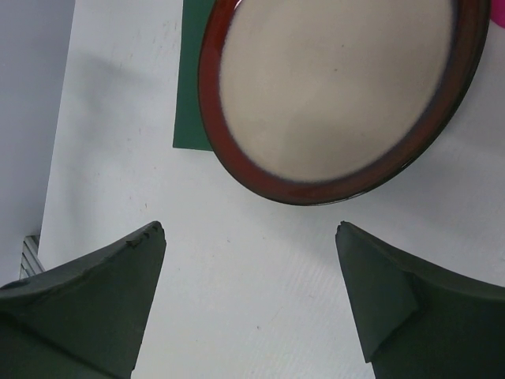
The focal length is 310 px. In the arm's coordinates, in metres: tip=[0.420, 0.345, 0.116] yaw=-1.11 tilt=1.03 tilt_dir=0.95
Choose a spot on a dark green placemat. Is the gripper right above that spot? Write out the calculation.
Dark green placemat: at (190, 136)
Going straight down, the gripper lands at: (332, 213)
Gap right in the image ≈ -0.141 m
Gap up in the image ≈ 0.069 m
Image right, in the arm's axes = (cos(yaw), sin(yaw)) = (cos(-1.11), sin(-1.11)) = (0.445, -0.896)
Image up, in the arm's axes = (-sin(yaw), cos(yaw)) = (0.896, 0.445)
Move = gap right * image right + gap up * image up = -0.141 * (0.445, -0.896) + 0.069 * (0.896, 0.445) = (-0.001, 0.157) m
Goal = tip + move = (0.420, 0.345) + (-0.001, 0.157) = (0.419, 0.502) m
Length of the move = sqrt((-0.001)^2 + 0.157^2) = 0.157 m
Lined up (within 0.02 m)? 0.157 >= 0.02, so no
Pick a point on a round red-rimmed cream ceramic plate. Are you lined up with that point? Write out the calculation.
Round red-rimmed cream ceramic plate: at (325, 94)
Going straight down, the gripper lands at: (332, 213)
Gap right in the image ≈ 0.002 m
Gap up in the image ≈ 0.083 m
Image right, in the arm's axes = (cos(yaw), sin(yaw)) = (cos(-1.11), sin(-1.11)) = (0.445, -0.896)
Image up, in the arm's axes = (-sin(yaw), cos(yaw)) = (0.896, 0.445)
Move = gap right * image right + gap up * image up = 0.002 * (0.445, -0.896) + 0.083 * (0.896, 0.445) = (0.075, 0.035) m
Goal = tip + move = (0.420, 0.345) + (0.075, 0.035) = (0.495, 0.380) m
Length of the move = sqrt(0.075^2 + 0.035^2) = 0.083 m
Lined up (within 0.02 m)? 0.083 >= 0.02, so no
